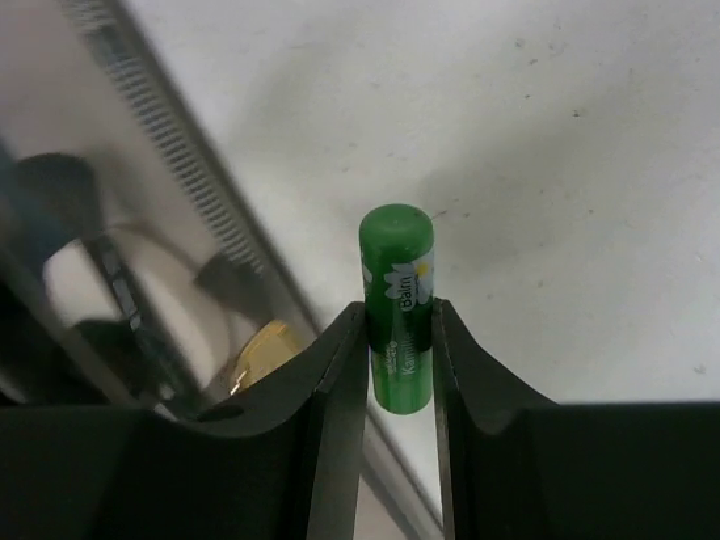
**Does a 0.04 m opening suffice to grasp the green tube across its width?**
Yes.

